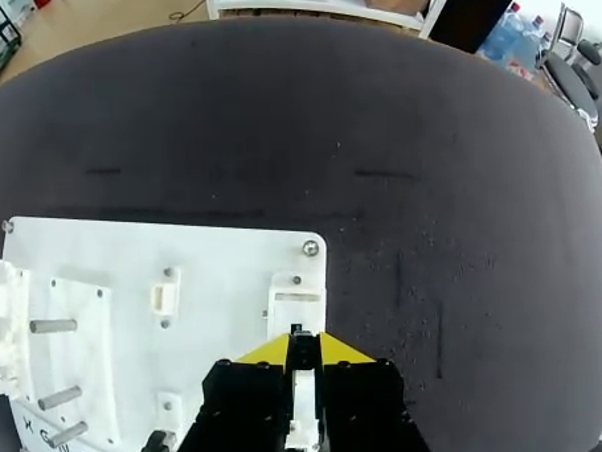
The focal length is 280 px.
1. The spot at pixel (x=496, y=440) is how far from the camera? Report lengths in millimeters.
139mm
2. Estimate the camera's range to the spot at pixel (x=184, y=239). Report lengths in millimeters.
162mm
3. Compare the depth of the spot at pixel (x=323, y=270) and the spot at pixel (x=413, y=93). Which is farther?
the spot at pixel (x=413, y=93)
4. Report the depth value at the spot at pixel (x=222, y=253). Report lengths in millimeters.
162mm
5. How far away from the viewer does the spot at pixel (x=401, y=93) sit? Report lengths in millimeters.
211mm
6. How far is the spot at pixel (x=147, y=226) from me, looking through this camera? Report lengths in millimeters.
163mm
